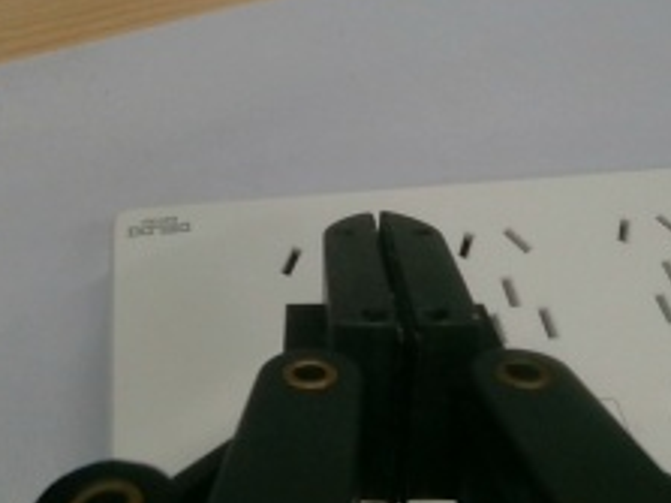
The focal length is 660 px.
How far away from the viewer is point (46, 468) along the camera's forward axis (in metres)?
0.147

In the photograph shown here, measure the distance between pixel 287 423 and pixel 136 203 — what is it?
0.456 ft

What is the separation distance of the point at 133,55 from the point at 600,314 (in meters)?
0.170

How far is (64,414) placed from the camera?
15.4 cm

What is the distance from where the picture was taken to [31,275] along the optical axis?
0.173 metres

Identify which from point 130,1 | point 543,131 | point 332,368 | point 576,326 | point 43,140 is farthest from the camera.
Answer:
point 130,1

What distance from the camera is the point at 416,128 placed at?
0.220m

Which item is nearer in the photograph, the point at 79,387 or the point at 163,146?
the point at 79,387

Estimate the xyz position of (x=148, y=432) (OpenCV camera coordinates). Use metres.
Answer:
(-0.037, 0.036, 0.130)

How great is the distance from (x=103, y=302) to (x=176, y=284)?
3.4 cm

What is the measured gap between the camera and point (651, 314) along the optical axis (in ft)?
0.523

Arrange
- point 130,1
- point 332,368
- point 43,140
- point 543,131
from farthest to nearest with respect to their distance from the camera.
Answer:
1. point 130,1
2. point 543,131
3. point 43,140
4. point 332,368

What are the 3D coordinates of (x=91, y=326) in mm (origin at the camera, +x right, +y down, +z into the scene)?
(-63, 19, 167)

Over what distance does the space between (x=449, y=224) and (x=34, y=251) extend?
0.113m

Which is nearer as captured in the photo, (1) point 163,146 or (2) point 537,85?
(1) point 163,146

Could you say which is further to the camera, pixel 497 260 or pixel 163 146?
pixel 163 146

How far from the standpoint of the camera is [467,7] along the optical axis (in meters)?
0.260

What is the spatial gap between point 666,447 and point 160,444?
0.105 metres

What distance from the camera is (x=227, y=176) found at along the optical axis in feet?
0.654

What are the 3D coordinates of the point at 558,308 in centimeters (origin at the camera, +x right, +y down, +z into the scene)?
(5.3, 1.3, 15.7)

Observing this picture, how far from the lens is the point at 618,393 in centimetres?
14.7

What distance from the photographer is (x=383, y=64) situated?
0.773 ft

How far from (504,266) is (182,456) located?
0.286 feet
